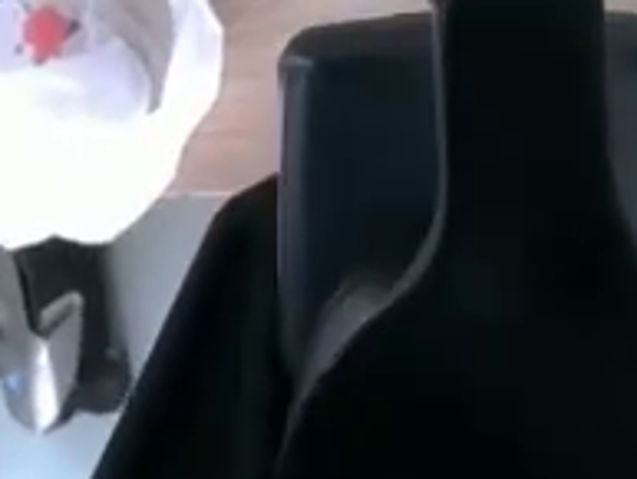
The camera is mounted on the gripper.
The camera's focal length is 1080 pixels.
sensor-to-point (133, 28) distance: 70 cm.
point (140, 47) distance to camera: 69 cm.
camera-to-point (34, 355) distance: 218 cm.
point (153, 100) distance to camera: 67 cm.
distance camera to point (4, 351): 224 cm.
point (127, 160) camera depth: 65 cm.
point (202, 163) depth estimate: 67 cm.
